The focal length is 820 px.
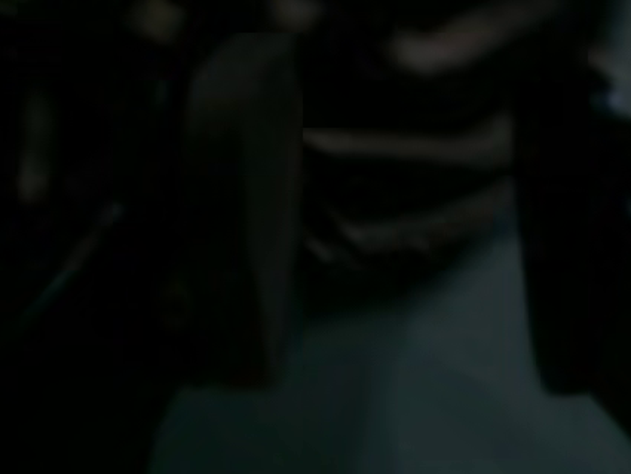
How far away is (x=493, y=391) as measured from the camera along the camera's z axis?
247mm

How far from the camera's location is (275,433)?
0.229 metres

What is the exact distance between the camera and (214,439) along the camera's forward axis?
226 mm

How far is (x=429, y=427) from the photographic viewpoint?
24.1 centimetres

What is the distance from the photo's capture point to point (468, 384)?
9.66 inches

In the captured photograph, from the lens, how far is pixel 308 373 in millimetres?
234

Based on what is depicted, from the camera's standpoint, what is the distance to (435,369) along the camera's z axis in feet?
0.800
